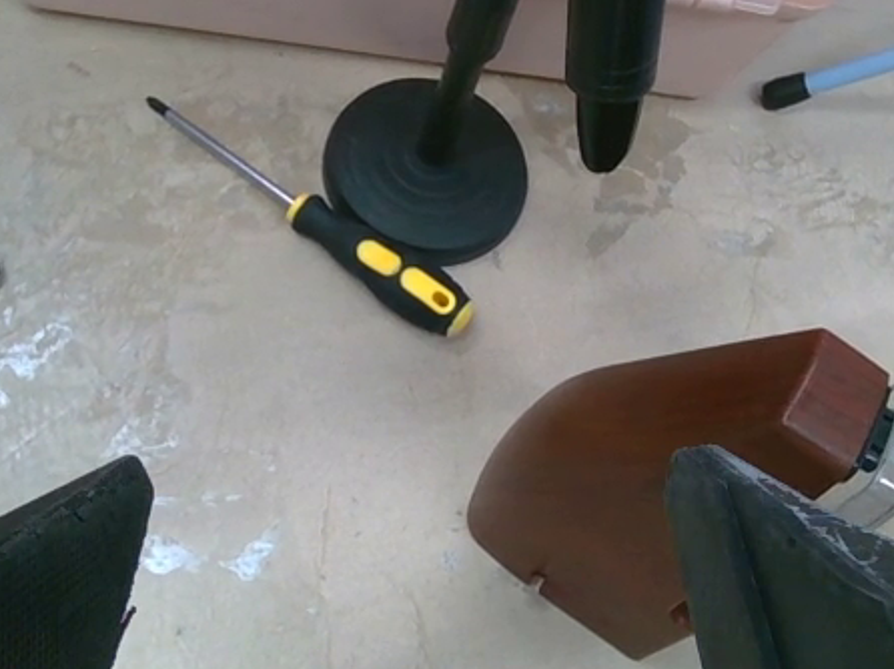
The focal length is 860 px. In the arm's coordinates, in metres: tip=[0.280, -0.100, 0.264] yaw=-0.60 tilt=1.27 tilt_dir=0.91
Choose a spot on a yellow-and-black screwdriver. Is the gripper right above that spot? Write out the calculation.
Yellow-and-black screwdriver: at (413, 287)
Spot straight below the gripper: (318, 615)
Error right in the picture ~ 0.032 m
Error up in the picture ~ 0.145 m
Picture right, in the arm's axes = (cos(yaw), sin(yaw)) = (cos(-0.60), sin(-0.60)) = (0.825, -0.565)
Picture up, in the arm's axes = (-sin(yaw), cos(yaw)) = (0.565, 0.825)
Move = error right * picture right + error up * picture up = 0.032 * (0.825, -0.565) + 0.145 * (0.565, 0.825) = (0.108, 0.102) m
Goal = tip + move = (0.280, -0.100) + (0.108, 0.102) = (0.388, 0.002) m
Length of the move = sqrt(0.108**2 + 0.102**2) = 0.149 m
Lined up (within 0.02 m)? 0.149 >= 0.02, so no
